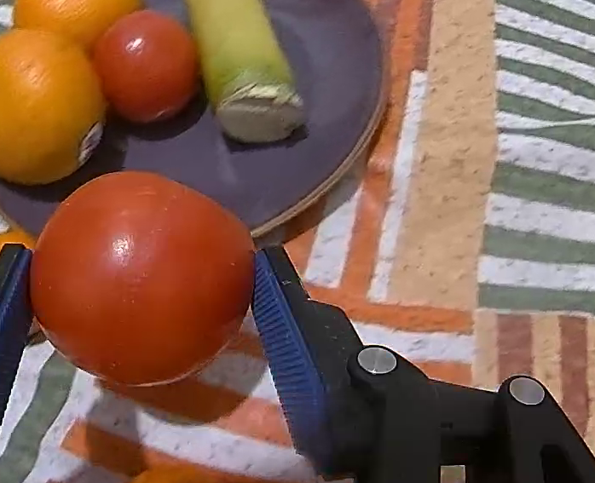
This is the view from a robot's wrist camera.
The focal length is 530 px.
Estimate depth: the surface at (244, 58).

19 cm.

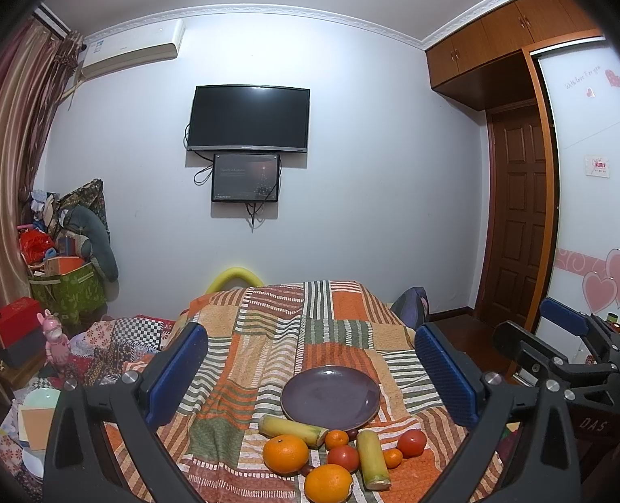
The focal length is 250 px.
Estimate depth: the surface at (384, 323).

76 cm.

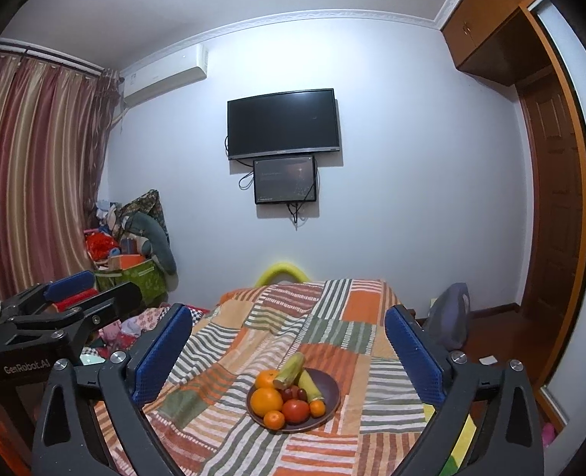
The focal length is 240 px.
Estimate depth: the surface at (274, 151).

141 cm.

